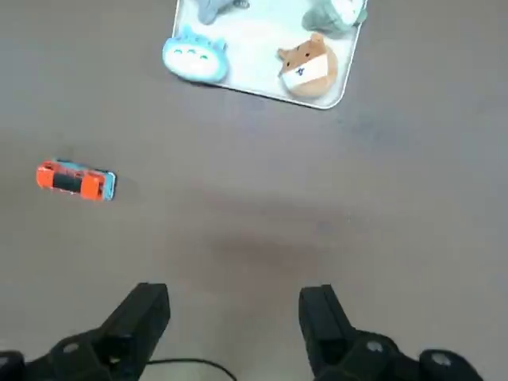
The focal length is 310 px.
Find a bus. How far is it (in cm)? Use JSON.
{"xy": [76, 179], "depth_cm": 52.1}
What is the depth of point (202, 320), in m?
0.615
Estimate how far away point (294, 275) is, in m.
0.593
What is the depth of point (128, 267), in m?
0.600
